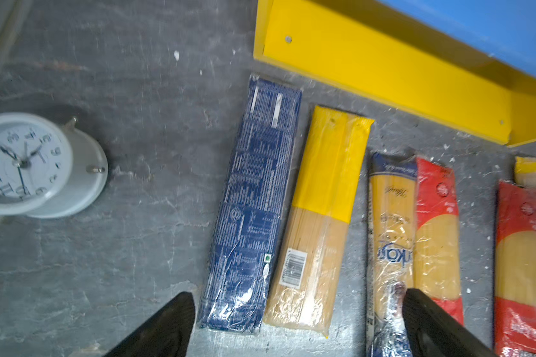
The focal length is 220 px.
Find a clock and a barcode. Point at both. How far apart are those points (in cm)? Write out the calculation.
Clock: at (49, 160), depth ≈ 18.6 cm
Barcode: at (295, 260), depth ≈ 25.0 cm
Difference across the image ≈ 23.5 cm
Depth difference = 25.0 − 18.6 = 6.4 cm
Distance = √(difference across the image² + depth difference²) = √(23.5² + 6.4²) = 24.4 cm
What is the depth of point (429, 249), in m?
0.302
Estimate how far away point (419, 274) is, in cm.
29.6
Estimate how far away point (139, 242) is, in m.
0.233
